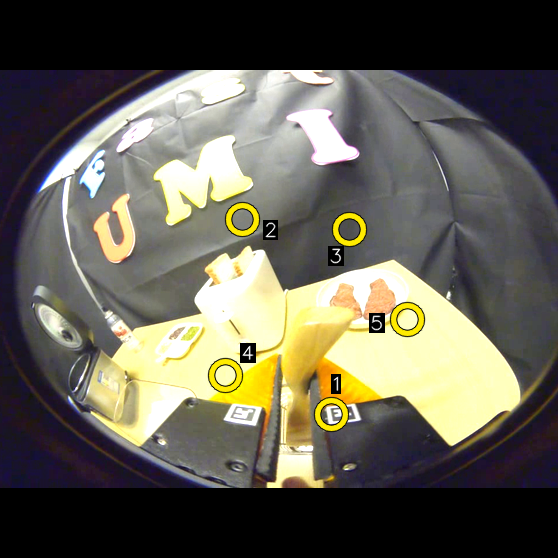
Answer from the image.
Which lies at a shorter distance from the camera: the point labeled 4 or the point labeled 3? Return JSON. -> {"result": "point labeled 4"}
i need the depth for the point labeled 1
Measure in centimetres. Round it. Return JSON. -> {"result_cm": 6}
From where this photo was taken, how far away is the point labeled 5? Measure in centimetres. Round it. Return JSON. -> {"result_cm": 27}
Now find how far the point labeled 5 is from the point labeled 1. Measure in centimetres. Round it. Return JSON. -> {"result_cm": 30}
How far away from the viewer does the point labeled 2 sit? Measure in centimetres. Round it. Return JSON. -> {"result_cm": 58}
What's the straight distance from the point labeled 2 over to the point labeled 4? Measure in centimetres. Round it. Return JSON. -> {"result_cm": 51}
